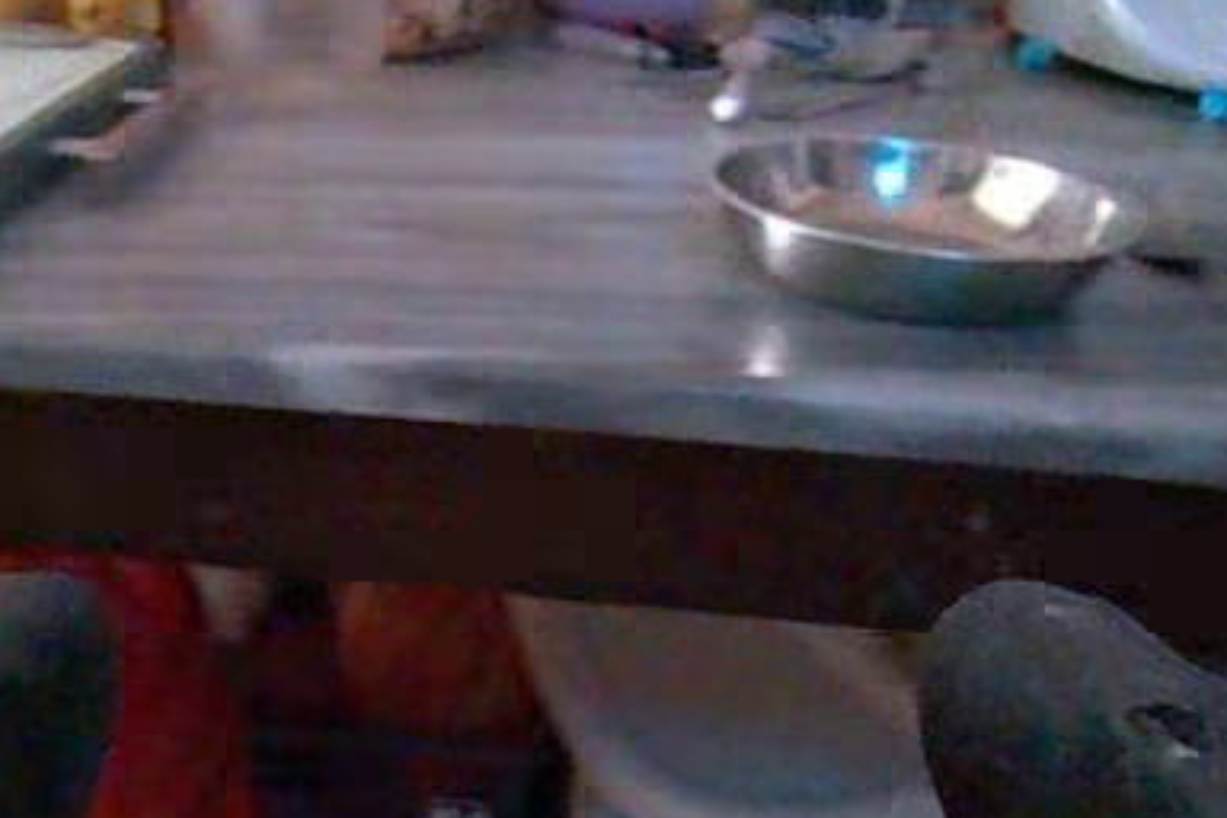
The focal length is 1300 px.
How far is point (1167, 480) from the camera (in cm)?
35.0
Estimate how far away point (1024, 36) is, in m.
0.787
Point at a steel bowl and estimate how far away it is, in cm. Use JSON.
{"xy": [918, 199], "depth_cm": 46.3}
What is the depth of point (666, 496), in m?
0.374
